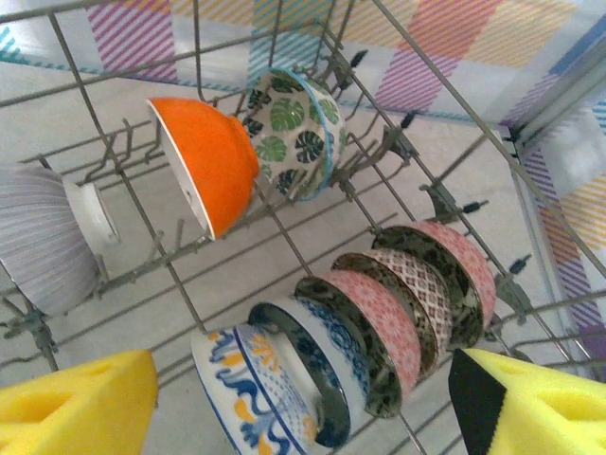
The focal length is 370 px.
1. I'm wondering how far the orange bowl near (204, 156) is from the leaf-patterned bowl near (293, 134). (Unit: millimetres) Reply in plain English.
That's roughly 168 millimeters.
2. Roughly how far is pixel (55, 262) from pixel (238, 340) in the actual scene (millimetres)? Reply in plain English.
approx 125 millimeters
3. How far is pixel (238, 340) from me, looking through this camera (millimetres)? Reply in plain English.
Close to 238 millimeters.
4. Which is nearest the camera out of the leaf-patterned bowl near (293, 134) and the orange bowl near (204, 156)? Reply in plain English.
It's the orange bowl.
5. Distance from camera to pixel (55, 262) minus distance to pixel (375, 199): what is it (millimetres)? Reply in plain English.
Close to -187 millimeters.
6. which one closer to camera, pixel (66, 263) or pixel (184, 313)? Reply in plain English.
Pixel (66, 263) is closer.
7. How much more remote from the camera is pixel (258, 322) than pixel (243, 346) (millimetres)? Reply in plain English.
by 36 millimeters
